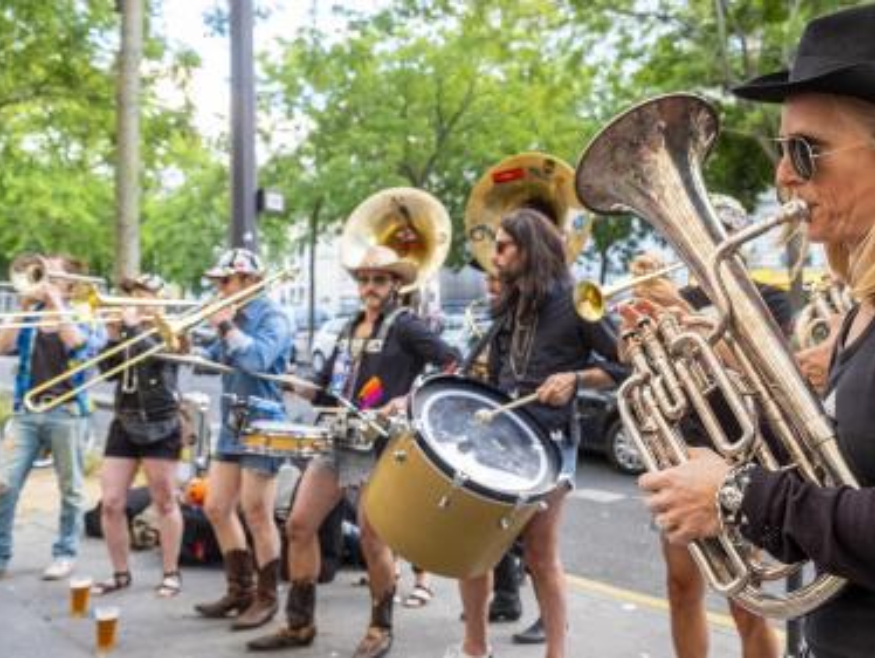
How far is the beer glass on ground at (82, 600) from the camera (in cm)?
470.7
